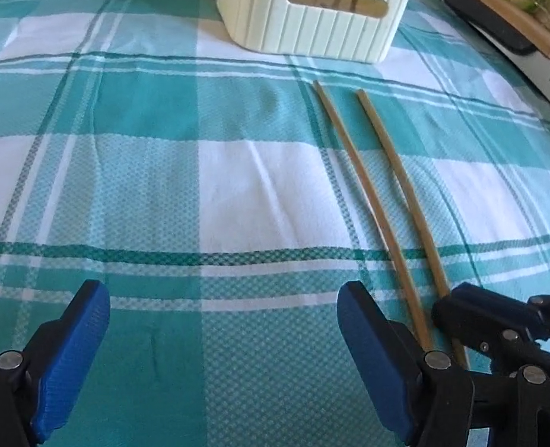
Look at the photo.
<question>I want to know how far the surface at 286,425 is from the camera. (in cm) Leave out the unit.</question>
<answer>12.5</answer>
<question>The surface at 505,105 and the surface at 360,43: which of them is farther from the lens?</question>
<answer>surface at 505,105</answer>
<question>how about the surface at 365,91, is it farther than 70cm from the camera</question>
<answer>No.</answer>
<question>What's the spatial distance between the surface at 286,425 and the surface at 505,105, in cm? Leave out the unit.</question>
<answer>42.0</answer>
